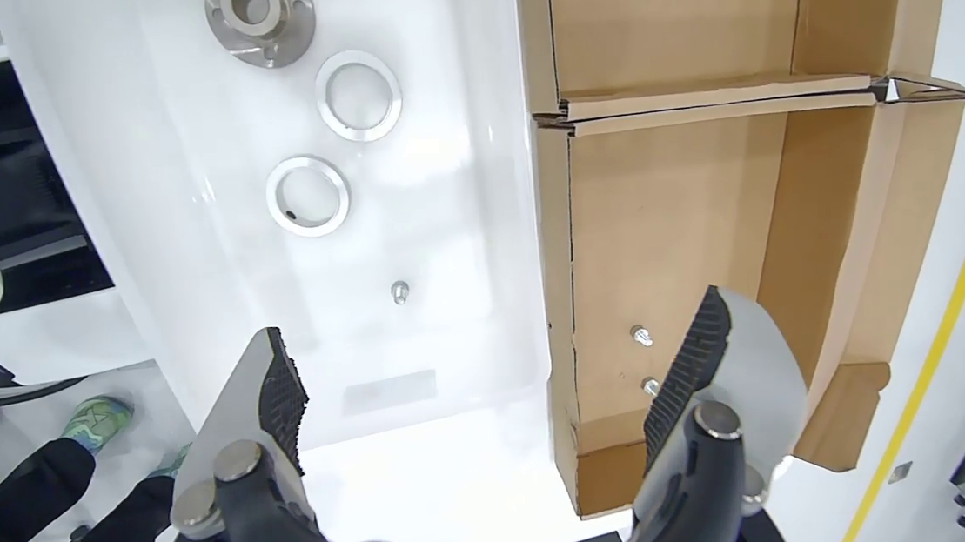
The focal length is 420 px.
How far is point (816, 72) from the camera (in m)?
0.282
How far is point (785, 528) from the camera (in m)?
1.929
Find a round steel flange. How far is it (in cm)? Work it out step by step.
Pixel: (258, 5)
Edges: (205, 10), (313, 10)
Span in the image = 313 - 205 = 108 px
Real span ≈ 5.4 cm
Depth = focal length * real span / span in the image = 420 * 5.4 / 108 = 21.0 cm
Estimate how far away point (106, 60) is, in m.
0.218
